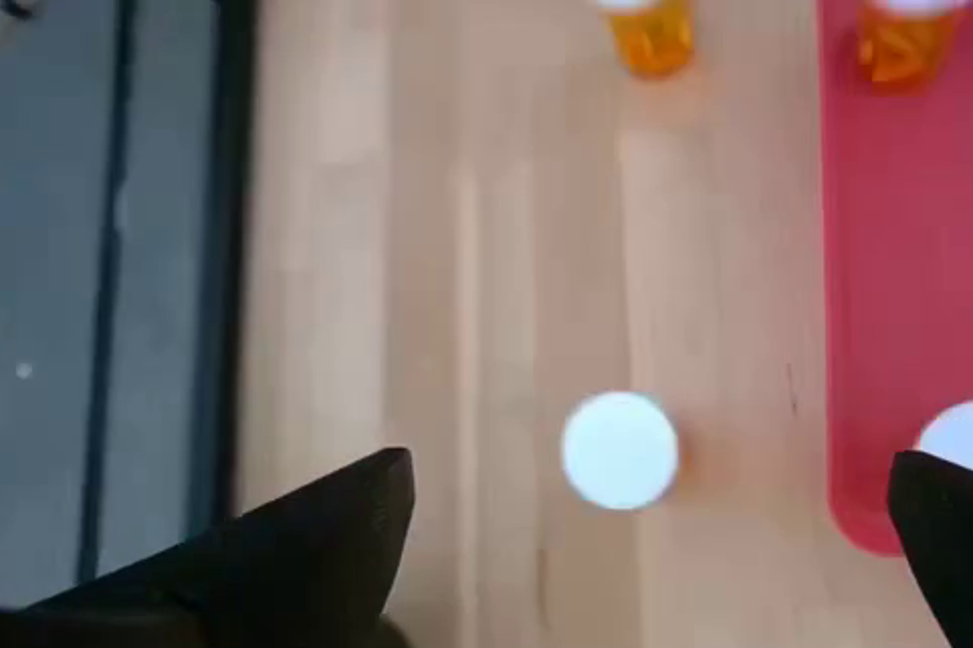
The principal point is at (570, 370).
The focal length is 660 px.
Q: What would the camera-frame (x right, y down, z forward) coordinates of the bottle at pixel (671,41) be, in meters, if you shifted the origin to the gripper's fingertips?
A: (0.039, -0.180, 0.208)
